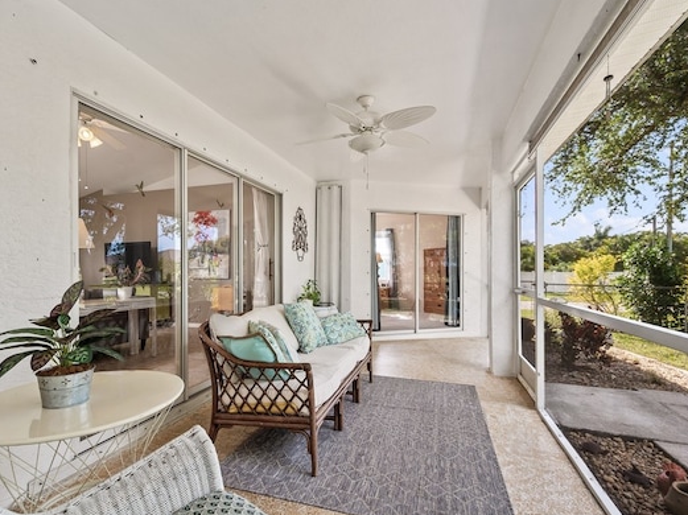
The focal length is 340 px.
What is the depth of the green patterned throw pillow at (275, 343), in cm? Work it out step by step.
Endpoints: (252, 320), (296, 361)
True size ≈ 40.2 cm
Size in pixels = √((296 − 252)² + (361 − 320)²) = 60 px
Distance from the camera = focal length × true size ÷ size in pixels = 340 × 40.2 ÷ 60 = 227.8 cm
